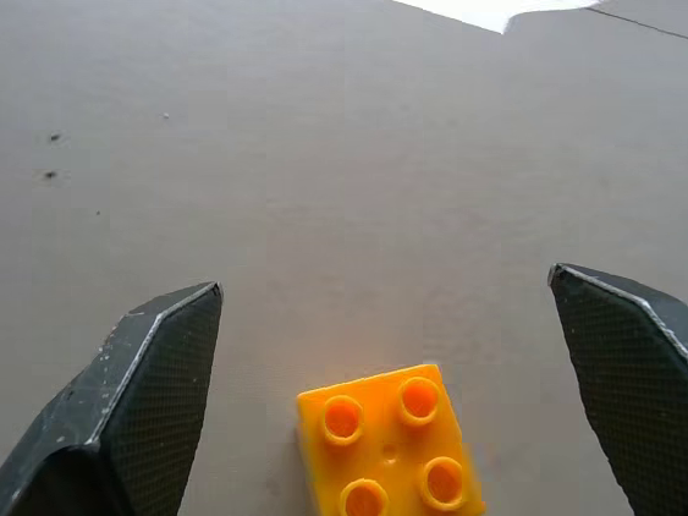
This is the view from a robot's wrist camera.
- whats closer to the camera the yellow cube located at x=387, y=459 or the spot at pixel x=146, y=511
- The spot at pixel x=146, y=511.
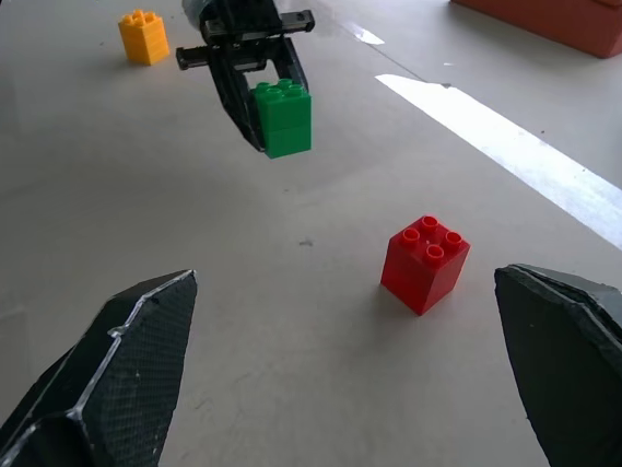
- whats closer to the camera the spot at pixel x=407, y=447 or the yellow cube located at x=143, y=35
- The spot at pixel x=407, y=447.
